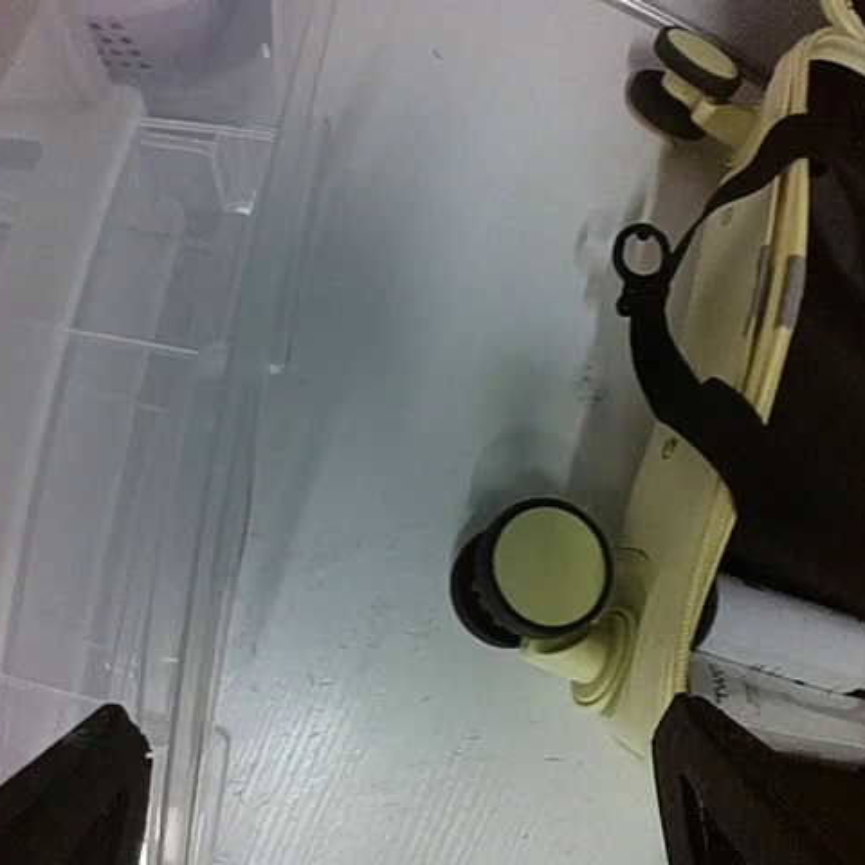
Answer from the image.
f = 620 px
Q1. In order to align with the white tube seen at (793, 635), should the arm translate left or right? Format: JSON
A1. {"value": "right"}

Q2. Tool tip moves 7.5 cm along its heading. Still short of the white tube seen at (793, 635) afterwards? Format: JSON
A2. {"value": true}

